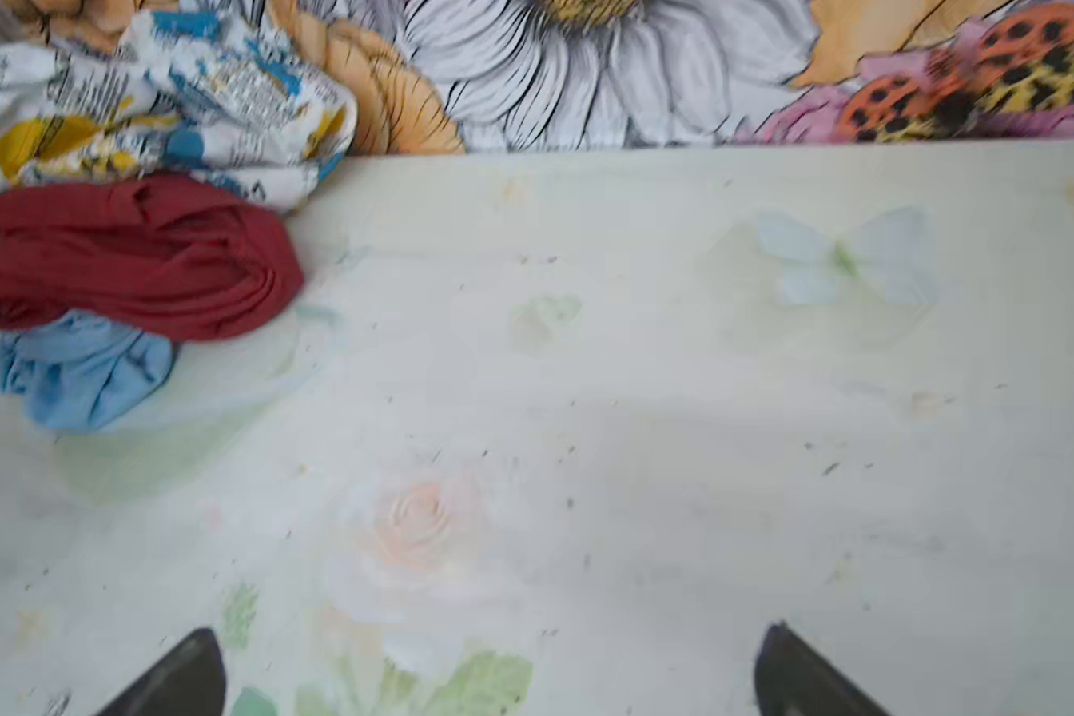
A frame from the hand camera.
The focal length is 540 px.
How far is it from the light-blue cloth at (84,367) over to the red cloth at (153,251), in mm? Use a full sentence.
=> Between the light-blue cloth at (84,367) and the red cloth at (153,251), the distance is 98mm.
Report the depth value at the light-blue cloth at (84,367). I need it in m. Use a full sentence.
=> The camera sees the light-blue cloth at (84,367) at a depth of 0.404m.
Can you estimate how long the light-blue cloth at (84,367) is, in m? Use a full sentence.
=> The longest measurement of the light-blue cloth at (84,367) is around 0.138m.
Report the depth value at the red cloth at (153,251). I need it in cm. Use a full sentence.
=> Along the camera's viewing axis, the red cloth at (153,251) is 39.9cm out.
